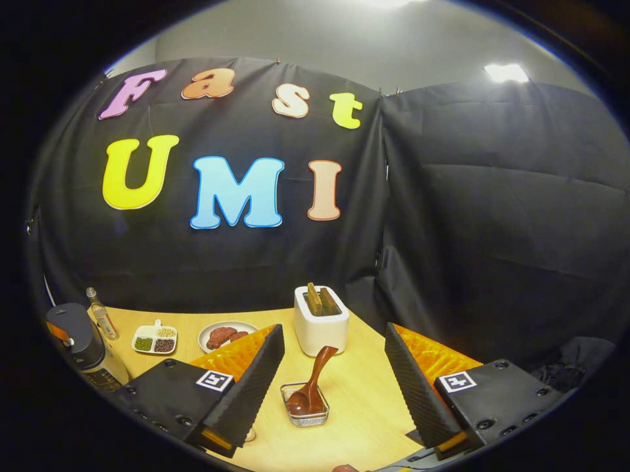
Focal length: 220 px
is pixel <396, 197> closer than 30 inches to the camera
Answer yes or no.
No
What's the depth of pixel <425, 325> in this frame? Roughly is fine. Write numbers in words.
Thirty-one inches
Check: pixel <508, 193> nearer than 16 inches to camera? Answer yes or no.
No
